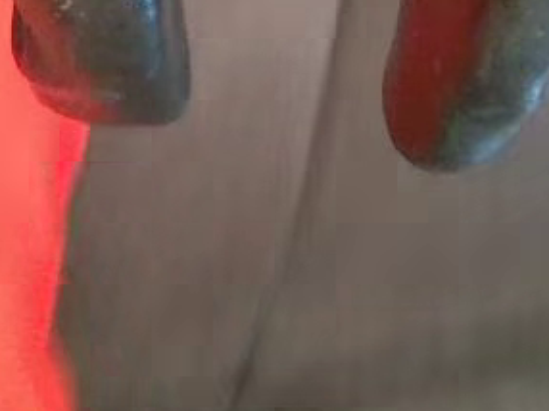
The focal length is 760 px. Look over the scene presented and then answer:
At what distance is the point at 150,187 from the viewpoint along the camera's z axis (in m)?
0.45

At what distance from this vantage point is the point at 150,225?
468 mm

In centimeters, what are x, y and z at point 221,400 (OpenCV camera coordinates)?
(-4.2, 14.9, 59.6)

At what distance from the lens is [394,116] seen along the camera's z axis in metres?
0.10

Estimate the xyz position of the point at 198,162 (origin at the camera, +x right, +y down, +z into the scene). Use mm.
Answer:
(-46, -26, 450)

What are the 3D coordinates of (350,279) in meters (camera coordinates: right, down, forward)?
(0.059, 0.057, 0.608)

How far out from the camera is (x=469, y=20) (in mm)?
71

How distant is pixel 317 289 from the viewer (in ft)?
2.00

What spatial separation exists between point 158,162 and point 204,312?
0.555ft

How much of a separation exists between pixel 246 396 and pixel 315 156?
216 millimetres

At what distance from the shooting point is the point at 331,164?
51.1 centimetres

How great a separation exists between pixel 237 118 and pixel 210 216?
0.08m

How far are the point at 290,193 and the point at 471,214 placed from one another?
0.16 m

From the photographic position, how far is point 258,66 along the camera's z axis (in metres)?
0.42

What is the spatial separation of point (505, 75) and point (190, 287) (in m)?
0.47

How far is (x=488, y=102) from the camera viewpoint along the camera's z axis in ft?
0.26

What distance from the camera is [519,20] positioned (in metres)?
0.07
